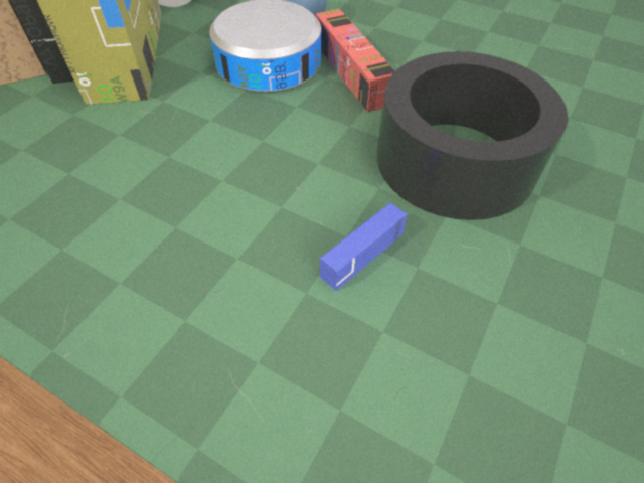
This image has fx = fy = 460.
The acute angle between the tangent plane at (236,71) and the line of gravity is 0 degrees.
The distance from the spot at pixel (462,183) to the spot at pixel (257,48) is 17.9 centimeters.
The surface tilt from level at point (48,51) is 90 degrees.
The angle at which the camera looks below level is 52 degrees.
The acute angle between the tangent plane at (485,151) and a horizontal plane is 0 degrees.
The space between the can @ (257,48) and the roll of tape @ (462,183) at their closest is 8.0 centimeters.
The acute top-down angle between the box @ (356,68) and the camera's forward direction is 23 degrees.
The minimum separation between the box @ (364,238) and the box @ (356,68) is 10.7 centimeters.
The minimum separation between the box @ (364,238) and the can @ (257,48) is 14.6 centimeters.
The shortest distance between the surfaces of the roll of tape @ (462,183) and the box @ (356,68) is 1.7 centimeters.
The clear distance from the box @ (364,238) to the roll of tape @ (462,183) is 2.3 centimeters.
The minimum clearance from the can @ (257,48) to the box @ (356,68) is 0.5 centimeters.
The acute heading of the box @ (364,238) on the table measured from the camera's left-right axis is 44 degrees.
